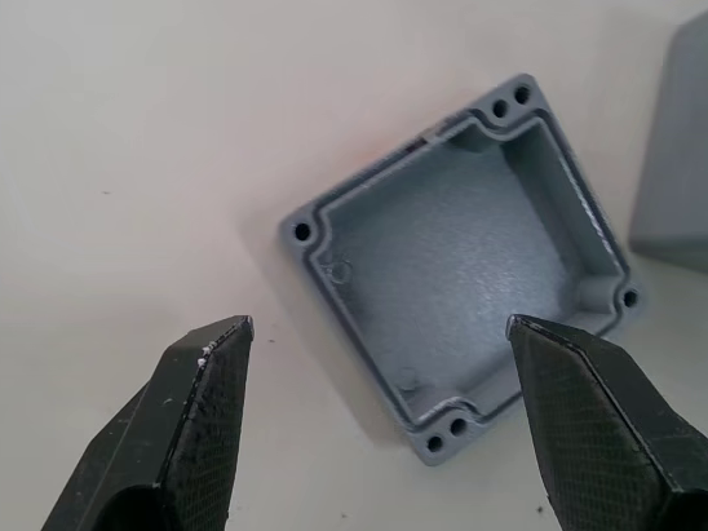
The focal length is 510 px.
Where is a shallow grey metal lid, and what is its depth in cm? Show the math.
Pixel: (468, 262)
Edge pixels: (353, 346), (590, 194)
Apparent size = sqrt((590 - 353)^2 + (346 - 194)^2) = 282 px
Real size ≈ 7.7 cm
Depth = focal length * real size / apparent size = 510 * 7.7 / 282 = 13.9 cm
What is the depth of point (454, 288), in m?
0.140
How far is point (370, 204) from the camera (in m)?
0.135
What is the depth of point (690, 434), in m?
0.061
